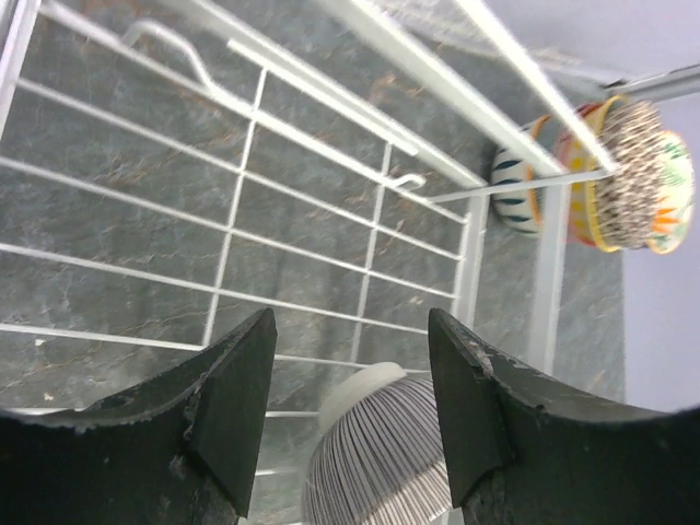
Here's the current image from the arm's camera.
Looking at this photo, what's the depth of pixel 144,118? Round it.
~20 cm.
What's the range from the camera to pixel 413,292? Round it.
~33 cm.
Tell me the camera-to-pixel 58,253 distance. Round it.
~18 cm.
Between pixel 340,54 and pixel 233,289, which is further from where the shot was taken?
Pixel 340,54.
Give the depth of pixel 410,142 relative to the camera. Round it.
~25 cm.
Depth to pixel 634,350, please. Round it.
~66 cm.
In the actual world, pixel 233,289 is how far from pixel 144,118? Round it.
~10 cm.
